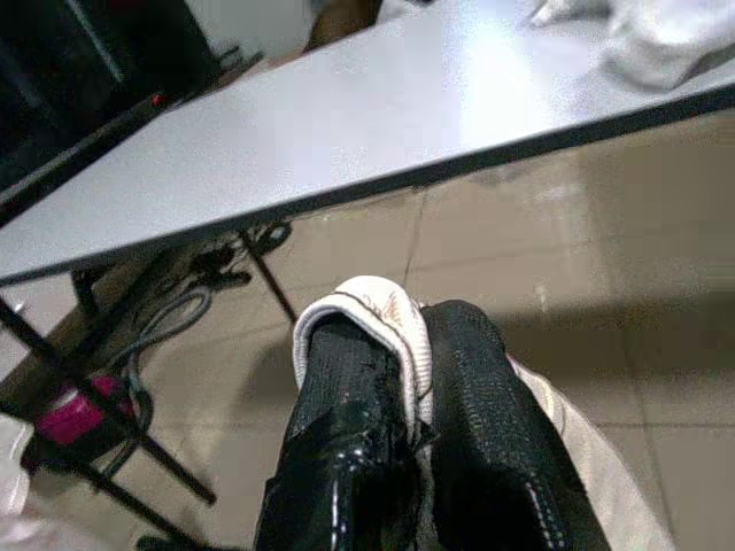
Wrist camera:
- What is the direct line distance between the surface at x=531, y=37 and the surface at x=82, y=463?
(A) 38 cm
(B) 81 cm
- B
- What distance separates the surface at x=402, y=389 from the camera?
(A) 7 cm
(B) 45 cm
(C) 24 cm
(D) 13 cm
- A
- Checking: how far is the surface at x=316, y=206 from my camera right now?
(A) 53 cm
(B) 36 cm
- B
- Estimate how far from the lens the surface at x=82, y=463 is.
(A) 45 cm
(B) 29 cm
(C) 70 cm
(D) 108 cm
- C
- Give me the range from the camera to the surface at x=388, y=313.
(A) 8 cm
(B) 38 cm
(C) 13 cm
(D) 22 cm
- A
